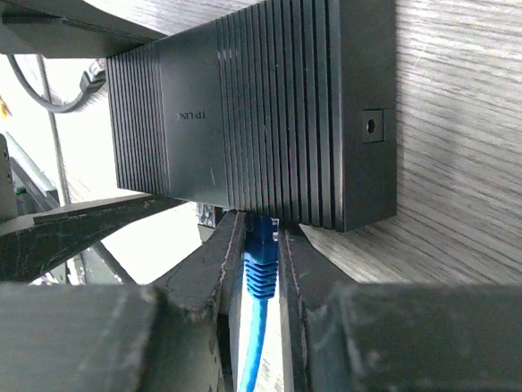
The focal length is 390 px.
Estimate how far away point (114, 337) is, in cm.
3.3
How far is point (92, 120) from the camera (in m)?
0.282
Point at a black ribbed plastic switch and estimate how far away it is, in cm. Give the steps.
Pixel: (253, 97)
Edges: (251, 6), (253, 211)
Span in pixels = √((253 - 251)² + (211 - 6)²) = 205 px
Actual span ≈ 6.5 cm
Depth = focal length × actual span / span in pixels = 390 × 6.5 / 205 = 12.4 cm
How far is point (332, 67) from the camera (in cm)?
10.1
